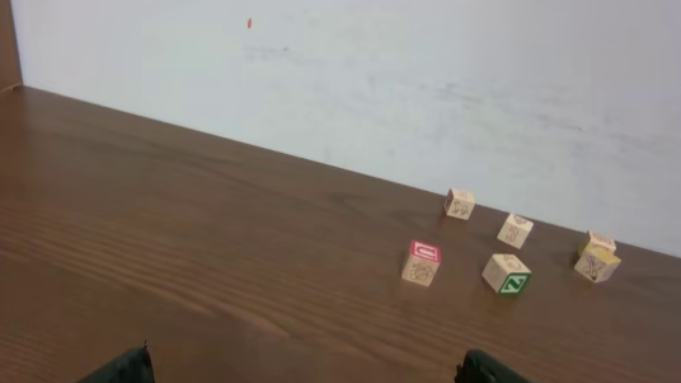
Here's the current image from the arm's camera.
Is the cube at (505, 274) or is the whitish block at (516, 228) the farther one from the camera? the whitish block
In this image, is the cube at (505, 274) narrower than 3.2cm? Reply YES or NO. NO
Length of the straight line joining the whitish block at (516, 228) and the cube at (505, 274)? 11.4cm
